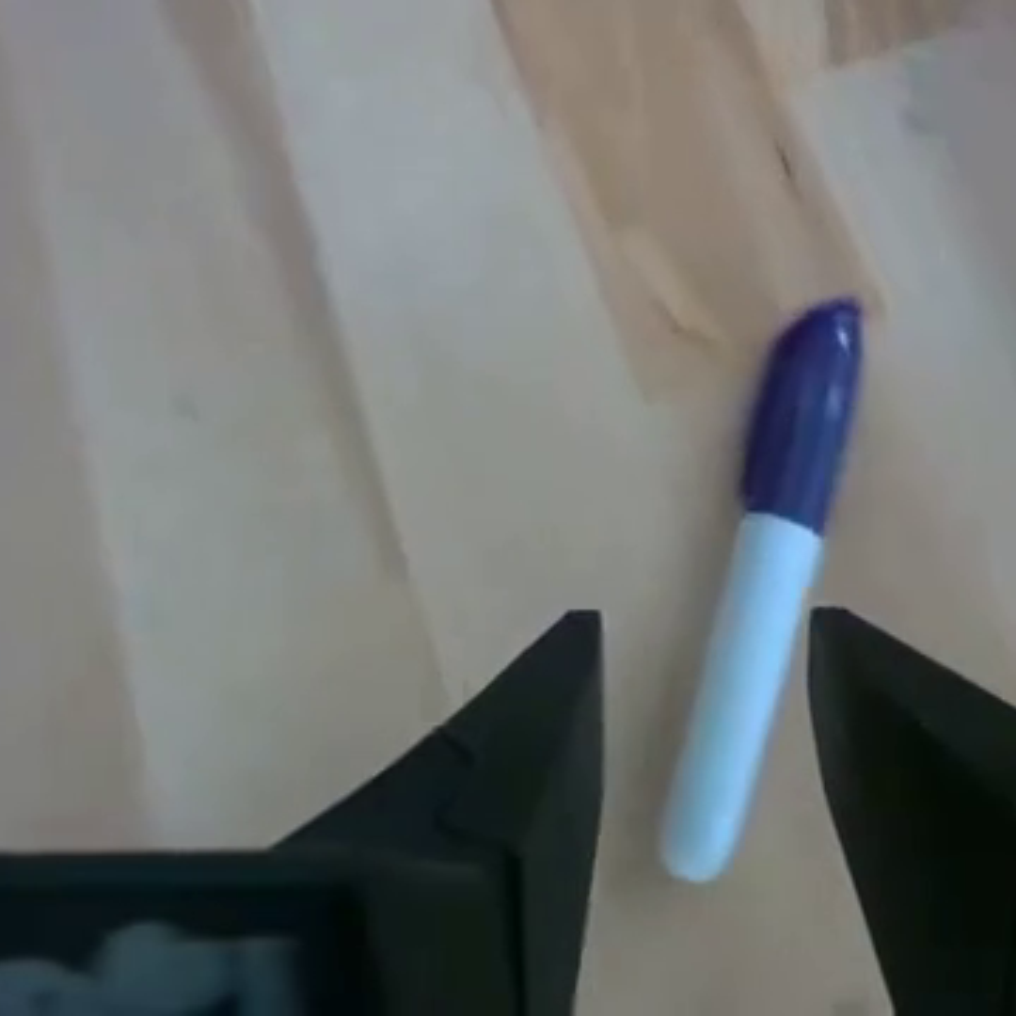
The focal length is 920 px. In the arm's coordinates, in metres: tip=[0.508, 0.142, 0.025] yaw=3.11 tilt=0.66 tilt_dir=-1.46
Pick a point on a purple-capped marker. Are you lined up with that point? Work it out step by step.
Purple-capped marker: at (757, 605)
Spot straight below the gripper: (729, 682)
Offset right in the picture ~ 0.005 m
Offset up in the picture ~ 0.011 m
Picture right, in the arm's axes = (cos(yaw), sin(yaw)) = (cos(3.11), sin(3.11)) = (-1.000, 0.032)
Picture up, in the arm's axes = (-sin(yaw), cos(yaw)) = (-0.032, -1.000)
Move = offset right * picture right + offset up * picture up = 0.005 * (-1.000, 0.032) + 0.011 * (-0.032, -1.000) = (-0.005, -0.011) m
Target = tip + move = (0.508, 0.142) + (-0.005, -0.011) = (0.503, 0.131) m
Length of the move = sqrt((-0.005)**2 + (-0.011)**2) = 0.012 m
Lined up (within 0.02 m)? 0.012 < 0.02, so yes
